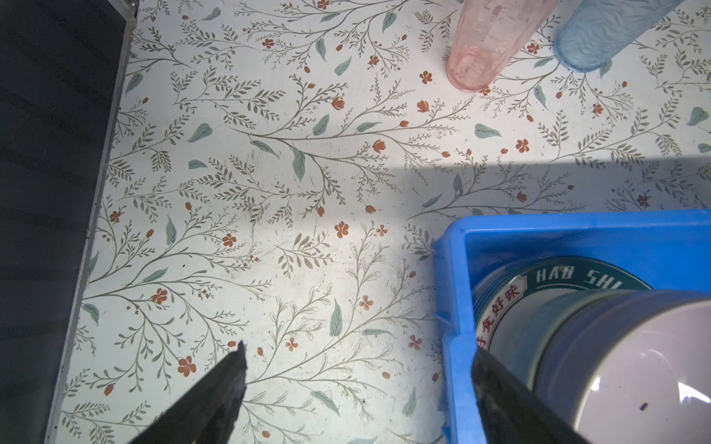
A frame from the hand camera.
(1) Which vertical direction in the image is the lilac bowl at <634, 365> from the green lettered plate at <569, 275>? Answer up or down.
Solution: Down.
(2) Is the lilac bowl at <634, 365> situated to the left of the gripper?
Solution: No.
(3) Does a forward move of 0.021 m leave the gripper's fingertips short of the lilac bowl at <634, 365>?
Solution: Yes.
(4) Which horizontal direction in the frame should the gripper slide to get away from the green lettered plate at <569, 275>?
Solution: Left.
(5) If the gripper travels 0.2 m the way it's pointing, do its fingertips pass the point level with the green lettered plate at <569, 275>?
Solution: Yes.
